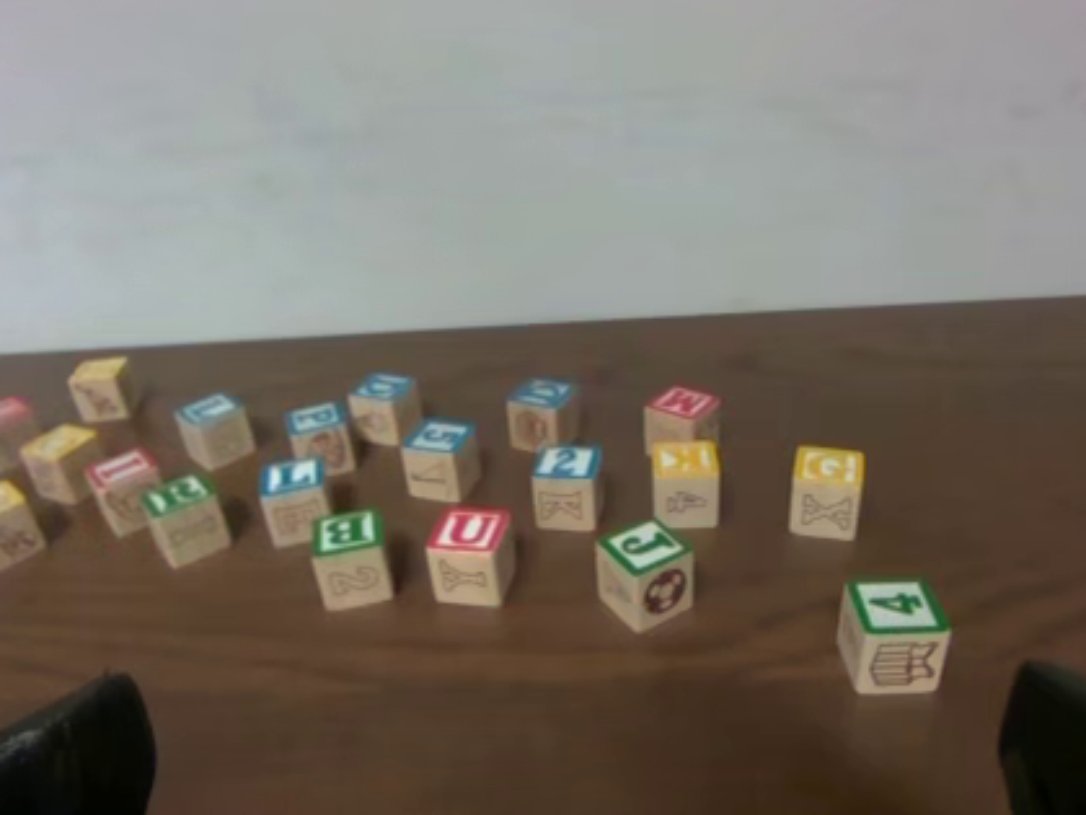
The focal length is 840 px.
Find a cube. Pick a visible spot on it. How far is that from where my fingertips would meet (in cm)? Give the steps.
Where the fingertips would meet: pixel (561, 752), depth ≈ 9.5 cm
Cube: pixel (895, 627), depth ≈ 29.7 cm
Forward = object depth - fingertip depth = 29.7 - 9.5 = 20.2 cm
Right of the fingertips ≈ 11.8 cm
Down from the fingertips ≈ 3.0 cm
Total distance = sqrt(forward^2 + right^2 + down^2) = sqrt(20.2^2 + 11.8^2 + 3.0^2) = 23.6 cm
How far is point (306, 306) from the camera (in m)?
0.62
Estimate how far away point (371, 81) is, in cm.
54.4
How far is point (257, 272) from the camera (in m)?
0.61
